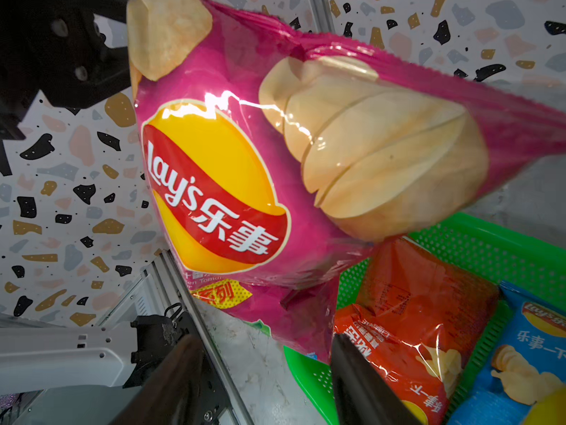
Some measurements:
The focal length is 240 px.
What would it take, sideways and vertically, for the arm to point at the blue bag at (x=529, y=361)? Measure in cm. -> About 24.1 cm to the right and 12.7 cm down.
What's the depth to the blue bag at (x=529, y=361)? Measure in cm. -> Roughly 21.9 cm from the viewpoint.
